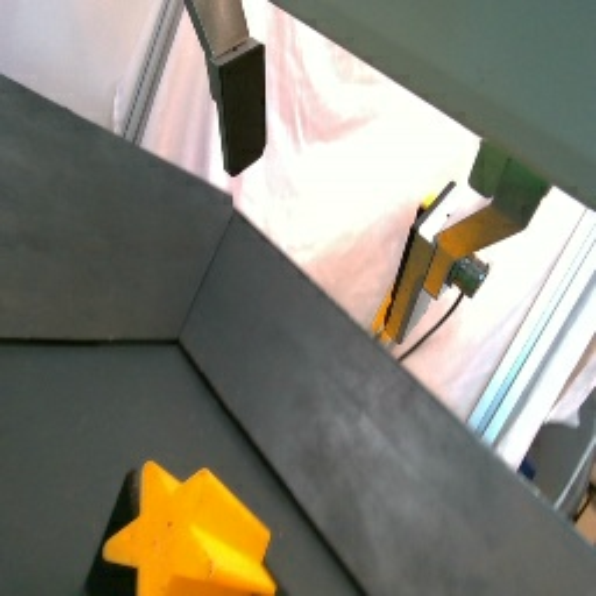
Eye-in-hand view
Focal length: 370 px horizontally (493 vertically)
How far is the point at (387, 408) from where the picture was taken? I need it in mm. 472 millimetres or so.
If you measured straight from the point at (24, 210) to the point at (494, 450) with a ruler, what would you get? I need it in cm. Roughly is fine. About 61 centimetres.
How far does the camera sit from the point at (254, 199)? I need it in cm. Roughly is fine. Around 78 centimetres.
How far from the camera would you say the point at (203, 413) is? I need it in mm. Maybe 455 millimetres.
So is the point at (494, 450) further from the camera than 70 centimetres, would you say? No.
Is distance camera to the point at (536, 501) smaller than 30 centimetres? No.
